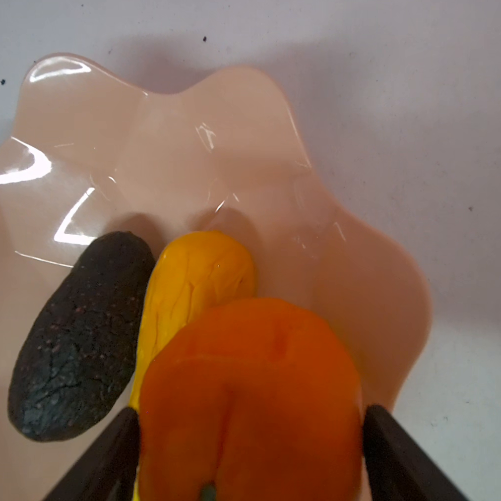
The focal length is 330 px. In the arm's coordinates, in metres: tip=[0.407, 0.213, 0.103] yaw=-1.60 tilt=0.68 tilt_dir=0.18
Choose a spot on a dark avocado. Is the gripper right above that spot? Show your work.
Dark avocado: at (74, 365)
Spot straight below the gripper: (242, 425)
Gap right in the image ≈ -0.078 m
Gap up in the image ≈ 0.008 m
Image right, in the arm's axes = (cos(yaw), sin(yaw)) = (cos(-1.60), sin(-1.60)) = (-0.029, -1.000)
Image up, in the arm's axes = (-sin(yaw), cos(yaw)) = (1.000, -0.029)
Move = gap right × image right + gap up × image up = -0.078 × (-0.029, -1.000) + 0.008 × (1.000, -0.029) = (0.010, 0.078) m
Goal = tip + move = (0.407, 0.213) + (0.010, 0.078) = (0.417, 0.291) m
Distance to move = √(0.010² + 0.078²) = 0.079 m
Lined up (within 0.02 m)? 0.079 ≥ 0.02, so no
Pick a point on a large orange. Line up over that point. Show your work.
Large orange: at (240, 472)
Spot straight below the gripper: (242, 425)
Gap right in the image ≈ 0.003 m
Gap up in the image ≈ -0.005 m
Image right, in the arm's axes = (cos(yaw), sin(yaw)) = (cos(-1.60), sin(-1.60)) = (-0.029, -1.000)
Image up, in the arm's axes = (-sin(yaw), cos(yaw)) = (1.000, -0.029)
Move = gap right × image right + gap up × image up = 0.003 × (-0.029, -1.000) + (-0.005) × (1.000, -0.029) = (-0.005, -0.003) m
Goal = tip + move = (0.407, 0.213) + (-0.005, -0.003) = (0.402, 0.210) m
Distance to move = √((-0.005)² + (-0.003)²) = 0.006 m
Lined up to begin with (within 0.02 m)? 0.006 < 0.02, so yes
